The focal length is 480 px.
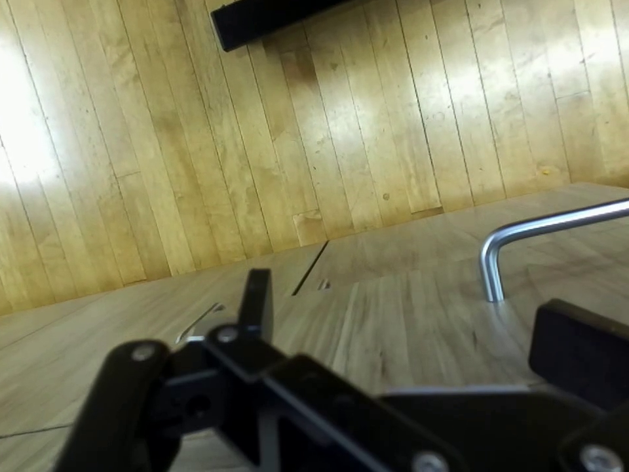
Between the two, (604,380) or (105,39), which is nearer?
(604,380)

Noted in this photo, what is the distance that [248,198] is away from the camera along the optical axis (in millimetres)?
1052

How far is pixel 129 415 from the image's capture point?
8.9cm

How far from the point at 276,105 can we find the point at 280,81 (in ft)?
0.159

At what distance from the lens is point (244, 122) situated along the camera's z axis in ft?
3.359

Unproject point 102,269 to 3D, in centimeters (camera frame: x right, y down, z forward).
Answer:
(-49.4, 7.7, 111.4)

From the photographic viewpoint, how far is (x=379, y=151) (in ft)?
3.298

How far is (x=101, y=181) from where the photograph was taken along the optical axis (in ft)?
3.544

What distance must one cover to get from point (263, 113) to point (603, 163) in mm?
689

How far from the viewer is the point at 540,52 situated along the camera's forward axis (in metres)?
0.934

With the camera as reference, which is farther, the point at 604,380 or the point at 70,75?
the point at 70,75

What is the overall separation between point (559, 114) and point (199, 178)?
2.464ft

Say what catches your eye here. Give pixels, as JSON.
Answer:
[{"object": "handle", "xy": [582, 216]}]

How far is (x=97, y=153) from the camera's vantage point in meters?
1.070

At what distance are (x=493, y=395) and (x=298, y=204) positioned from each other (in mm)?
954

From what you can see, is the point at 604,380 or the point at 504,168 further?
the point at 504,168

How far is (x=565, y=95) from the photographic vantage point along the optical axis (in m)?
0.942

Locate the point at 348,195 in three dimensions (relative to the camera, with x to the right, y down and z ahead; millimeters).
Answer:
(73, -88, 1028)
